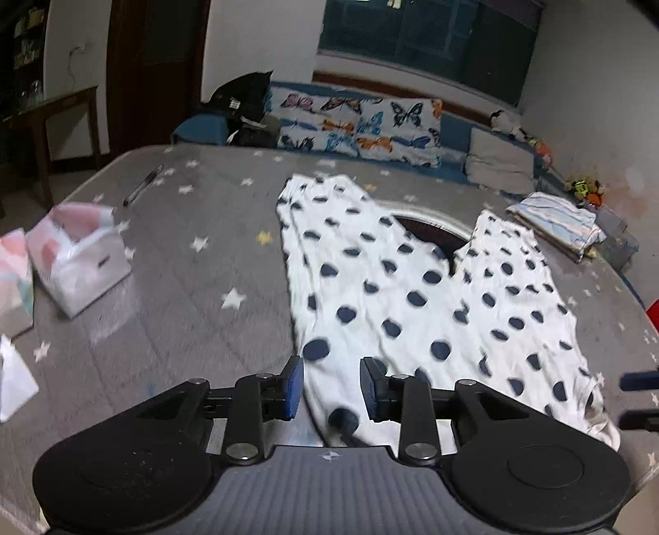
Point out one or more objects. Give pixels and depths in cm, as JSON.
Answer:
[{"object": "folded striped cloth", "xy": [556, 222], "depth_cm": 52.1}, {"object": "grey star-printed table cover", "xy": [173, 296], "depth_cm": 26.4}]

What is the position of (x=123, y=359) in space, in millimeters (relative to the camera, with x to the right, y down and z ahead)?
(-170, 58, 202)

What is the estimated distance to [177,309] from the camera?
0.25 meters

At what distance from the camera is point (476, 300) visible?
0.32 meters

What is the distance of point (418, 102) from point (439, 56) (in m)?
1.14

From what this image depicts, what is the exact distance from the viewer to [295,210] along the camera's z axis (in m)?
0.40

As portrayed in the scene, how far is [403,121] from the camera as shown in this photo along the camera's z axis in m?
1.76

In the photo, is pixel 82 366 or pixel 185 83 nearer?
pixel 82 366

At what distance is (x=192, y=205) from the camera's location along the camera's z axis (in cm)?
39.3

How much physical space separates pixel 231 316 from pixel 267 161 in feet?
1.32

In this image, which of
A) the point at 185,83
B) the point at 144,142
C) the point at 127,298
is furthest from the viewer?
the point at 144,142

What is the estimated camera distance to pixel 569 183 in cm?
171.1

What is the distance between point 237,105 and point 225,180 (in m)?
1.28

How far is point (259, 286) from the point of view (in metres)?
0.30

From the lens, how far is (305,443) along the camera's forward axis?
18.8 cm

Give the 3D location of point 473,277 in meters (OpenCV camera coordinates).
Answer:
(0.171, -0.014, 0.343)

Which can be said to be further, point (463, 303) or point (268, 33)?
point (268, 33)

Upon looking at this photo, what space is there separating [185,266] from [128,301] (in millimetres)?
74
